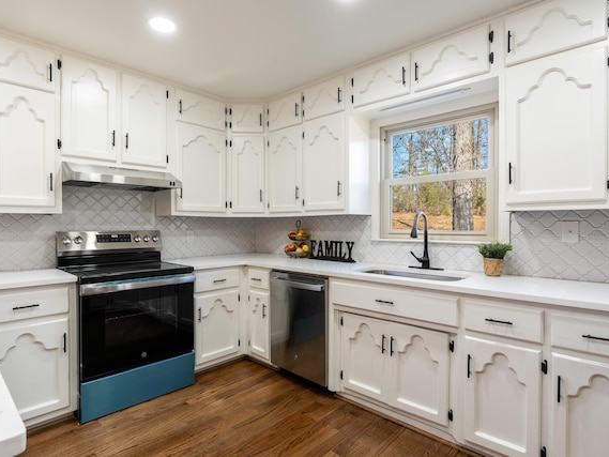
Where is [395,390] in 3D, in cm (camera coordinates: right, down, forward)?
(55, 98, 218)

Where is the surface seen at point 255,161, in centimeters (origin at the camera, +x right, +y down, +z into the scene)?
(-47, -65, 343)

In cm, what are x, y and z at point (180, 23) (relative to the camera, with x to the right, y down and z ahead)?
(-74, -122, 212)

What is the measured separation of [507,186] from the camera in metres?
2.02

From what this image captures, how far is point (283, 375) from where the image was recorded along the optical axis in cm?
286

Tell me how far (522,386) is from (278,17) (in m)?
2.34

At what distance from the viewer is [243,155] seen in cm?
341

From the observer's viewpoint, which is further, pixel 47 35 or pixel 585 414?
pixel 47 35

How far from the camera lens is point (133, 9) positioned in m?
1.98

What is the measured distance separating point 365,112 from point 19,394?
2.86 meters

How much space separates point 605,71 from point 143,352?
10.1 ft

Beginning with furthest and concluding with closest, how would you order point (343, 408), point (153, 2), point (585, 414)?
point (343, 408) > point (153, 2) > point (585, 414)

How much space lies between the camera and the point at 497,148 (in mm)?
2399

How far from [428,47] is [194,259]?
2.53 metres

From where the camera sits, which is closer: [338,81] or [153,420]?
[153,420]

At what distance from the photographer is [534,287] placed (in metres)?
1.82

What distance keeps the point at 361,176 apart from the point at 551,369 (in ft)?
5.85

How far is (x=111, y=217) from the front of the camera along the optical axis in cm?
288

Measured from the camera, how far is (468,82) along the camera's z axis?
7.16 feet

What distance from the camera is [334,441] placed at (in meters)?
2.01

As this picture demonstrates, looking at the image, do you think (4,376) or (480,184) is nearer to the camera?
(4,376)

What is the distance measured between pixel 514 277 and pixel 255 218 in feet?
8.62

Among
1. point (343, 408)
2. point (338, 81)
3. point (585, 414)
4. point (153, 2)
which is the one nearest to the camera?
point (585, 414)
